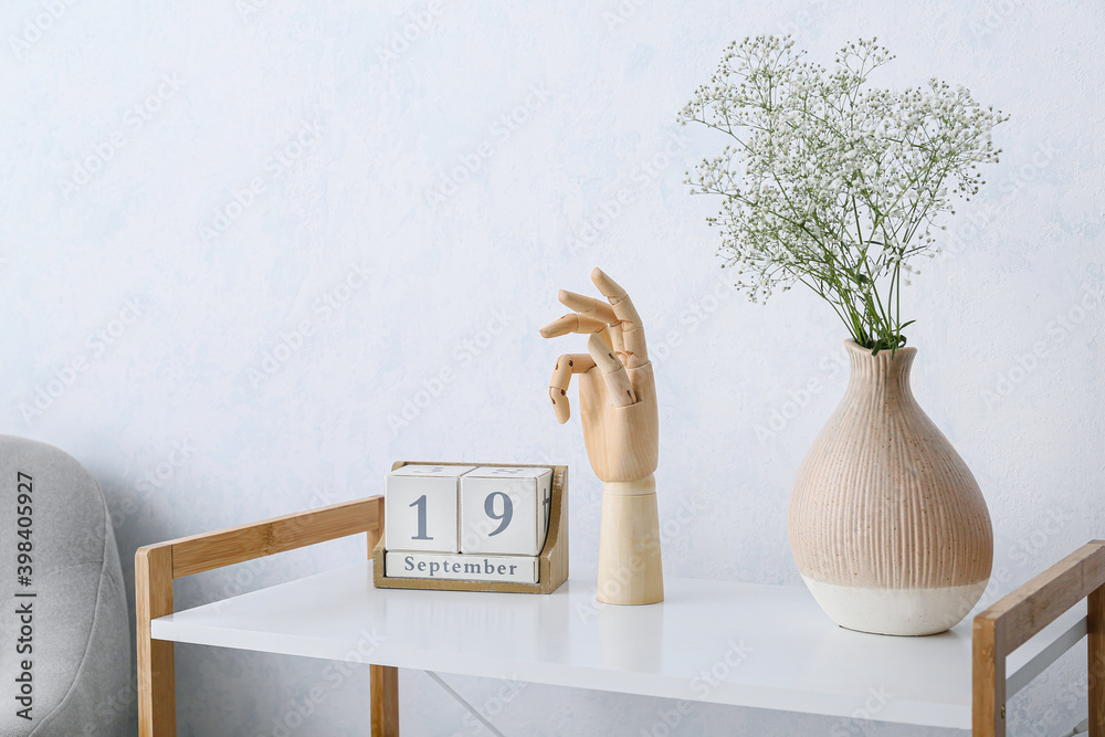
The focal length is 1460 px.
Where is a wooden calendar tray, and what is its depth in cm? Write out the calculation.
Location: (545, 558)
Edge pixels: (372, 569), (567, 527)
Apparent size = sqrt((567 - 372)**2 + (569 - 527)**2) = 199 px
True size ~ 17.6 cm
Distance = focal length * true size / apparent size = 1460 * 17.6 / 199 = 129.1 cm
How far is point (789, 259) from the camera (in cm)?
114.2
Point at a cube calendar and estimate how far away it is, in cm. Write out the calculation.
Location: (473, 527)
Edge pixels: (385, 529), (566, 525)
Apparent size = sqrt((566 - 385)**2 + (529 - 525)**2) = 181 px
True size ~ 15.9 cm
Distance = focal length * true size / apparent size = 1460 * 15.9 / 181 = 128.3 cm
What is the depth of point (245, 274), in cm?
164.8
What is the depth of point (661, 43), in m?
1.446
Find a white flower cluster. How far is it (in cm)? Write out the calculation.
Location: (834, 175)
Edge pixels: (711, 80), (934, 250)
Apparent size = sqrt((934 - 711)**2 + (250 - 80)**2) = 280 px
True size ~ 21.7 cm
Distance = focal length * true size / apparent size = 1460 * 21.7 / 280 = 113.2 cm
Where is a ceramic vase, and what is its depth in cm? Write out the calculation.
Location: (887, 511)
Edge pixels: (859, 345), (909, 634)
Apparent size = sqrt((909 - 859)**2 + (634 - 345)**2) = 293 px
True size ~ 22.1 cm
Distance = focal length * true size / apparent size = 1460 * 22.1 / 293 = 110.1 cm
